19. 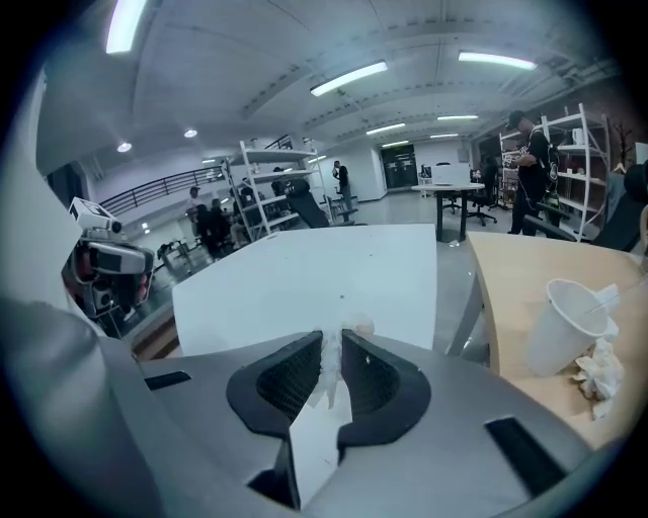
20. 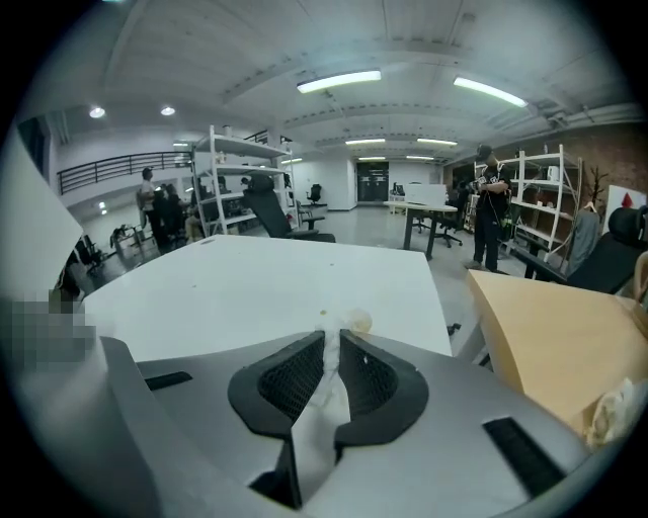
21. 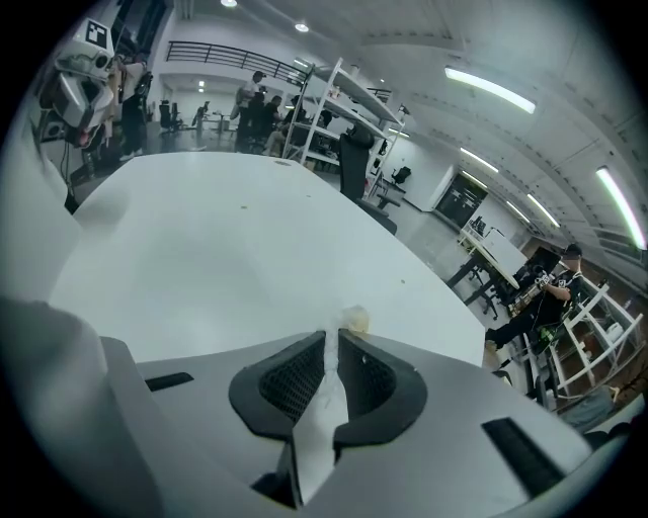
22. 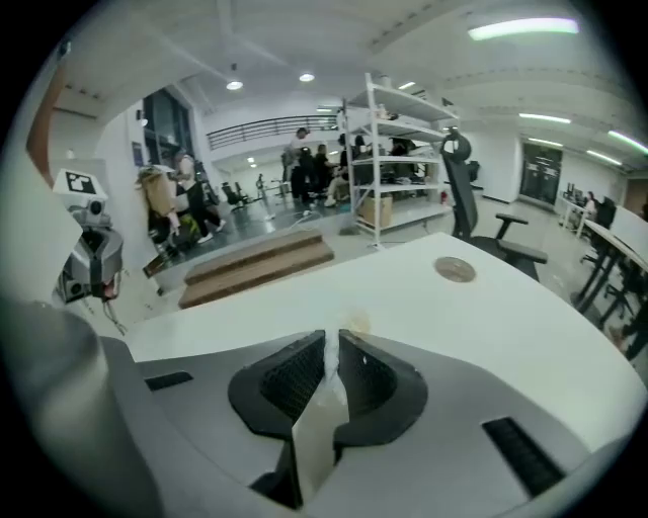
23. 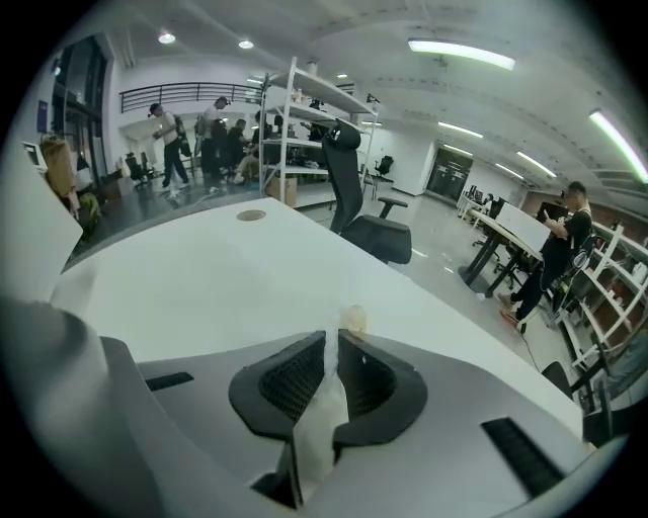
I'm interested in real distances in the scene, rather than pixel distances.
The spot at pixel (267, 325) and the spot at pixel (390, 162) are 6.65 m apart.
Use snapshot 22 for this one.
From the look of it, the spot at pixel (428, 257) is 0.20 m from the camera.
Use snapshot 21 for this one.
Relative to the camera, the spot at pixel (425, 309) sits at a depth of 0.18 m.
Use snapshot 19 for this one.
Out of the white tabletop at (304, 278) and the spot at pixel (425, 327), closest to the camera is the spot at pixel (425, 327).
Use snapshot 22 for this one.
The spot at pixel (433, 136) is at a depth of 1.69 m.
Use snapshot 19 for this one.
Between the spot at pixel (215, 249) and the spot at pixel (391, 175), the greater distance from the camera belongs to the spot at pixel (391, 175).
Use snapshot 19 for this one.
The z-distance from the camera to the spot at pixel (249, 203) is 2.34 m.
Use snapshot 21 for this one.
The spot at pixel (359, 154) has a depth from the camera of 1.12 m.
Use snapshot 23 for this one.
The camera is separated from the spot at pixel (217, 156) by 2.14 m.
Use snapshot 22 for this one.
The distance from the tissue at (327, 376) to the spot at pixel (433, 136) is 2.97 m.
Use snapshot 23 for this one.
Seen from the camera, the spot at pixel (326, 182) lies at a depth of 3.36 m.
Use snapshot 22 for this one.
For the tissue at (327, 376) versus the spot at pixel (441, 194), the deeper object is the spot at pixel (441, 194).
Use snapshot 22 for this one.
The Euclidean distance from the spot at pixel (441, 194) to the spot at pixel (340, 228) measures 2.32 m.
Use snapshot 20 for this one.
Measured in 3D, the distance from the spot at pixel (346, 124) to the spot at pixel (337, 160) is 2.09 m.
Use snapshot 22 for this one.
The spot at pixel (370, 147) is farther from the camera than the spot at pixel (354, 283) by 1.40 m.
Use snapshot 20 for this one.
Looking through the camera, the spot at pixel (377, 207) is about 6.17 m away.
